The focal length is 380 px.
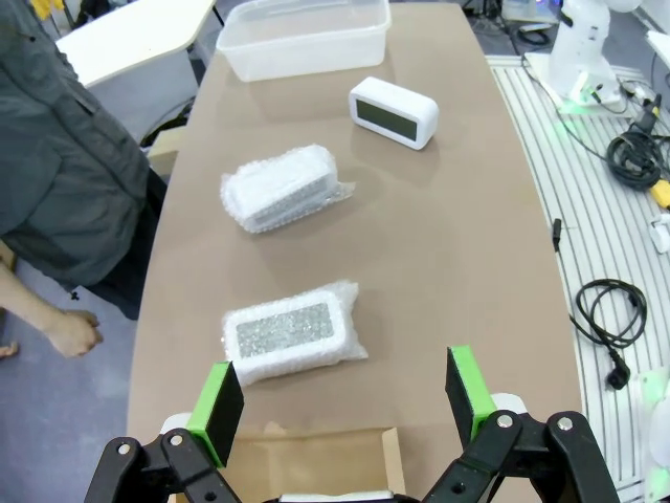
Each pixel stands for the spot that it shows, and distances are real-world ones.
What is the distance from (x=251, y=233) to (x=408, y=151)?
0.271m

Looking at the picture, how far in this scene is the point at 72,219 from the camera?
22.05 inches

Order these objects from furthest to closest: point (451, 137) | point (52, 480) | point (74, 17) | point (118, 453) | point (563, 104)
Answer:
point (74, 17)
point (52, 480)
point (563, 104)
point (451, 137)
point (118, 453)

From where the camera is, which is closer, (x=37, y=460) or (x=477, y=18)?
(x=37, y=460)

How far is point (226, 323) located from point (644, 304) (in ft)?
2.228

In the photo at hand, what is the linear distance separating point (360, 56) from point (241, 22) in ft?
0.932

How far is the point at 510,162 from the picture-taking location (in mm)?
539

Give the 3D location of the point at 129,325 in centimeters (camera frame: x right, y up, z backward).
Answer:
(-97.9, -31.6, -158.8)

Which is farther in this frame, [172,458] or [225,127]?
[225,127]

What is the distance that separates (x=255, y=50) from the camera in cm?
61.0

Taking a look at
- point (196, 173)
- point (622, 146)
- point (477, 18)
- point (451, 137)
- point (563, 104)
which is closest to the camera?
point (451, 137)

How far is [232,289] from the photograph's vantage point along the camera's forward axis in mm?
509

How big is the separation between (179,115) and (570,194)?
2134 millimetres

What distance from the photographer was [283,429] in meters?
0.419

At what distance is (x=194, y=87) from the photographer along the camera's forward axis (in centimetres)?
220.4

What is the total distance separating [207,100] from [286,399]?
59.5cm

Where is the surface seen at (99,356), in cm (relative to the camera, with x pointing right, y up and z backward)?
(-113.6, -47.2, -153.2)

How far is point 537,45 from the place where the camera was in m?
1.983

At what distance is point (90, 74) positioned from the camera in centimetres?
89.7

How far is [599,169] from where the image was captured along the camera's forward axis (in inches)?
26.16

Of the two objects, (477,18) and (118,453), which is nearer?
(118,453)

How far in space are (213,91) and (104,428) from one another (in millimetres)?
1519

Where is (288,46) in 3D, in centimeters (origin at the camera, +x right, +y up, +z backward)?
(-8.8, 37.7, -60.5)
